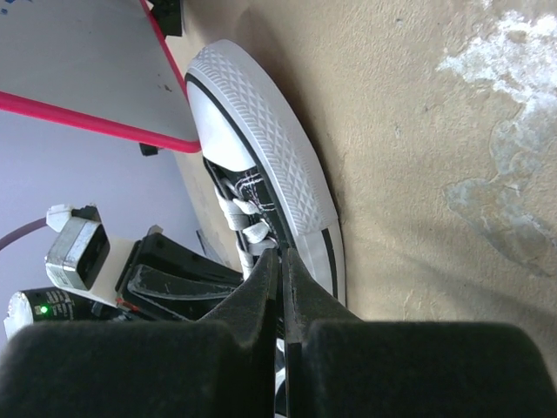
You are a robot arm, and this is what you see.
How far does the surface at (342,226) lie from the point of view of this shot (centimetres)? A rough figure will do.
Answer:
18 centimetres or so.
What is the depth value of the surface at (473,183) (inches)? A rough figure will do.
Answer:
4 inches from the camera.
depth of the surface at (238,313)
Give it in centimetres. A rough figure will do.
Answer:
8 centimetres.
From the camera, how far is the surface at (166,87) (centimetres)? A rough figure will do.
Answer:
I'd say 25 centimetres.
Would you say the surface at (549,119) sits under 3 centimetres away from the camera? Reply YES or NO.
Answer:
NO
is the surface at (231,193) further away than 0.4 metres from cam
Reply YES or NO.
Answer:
NO
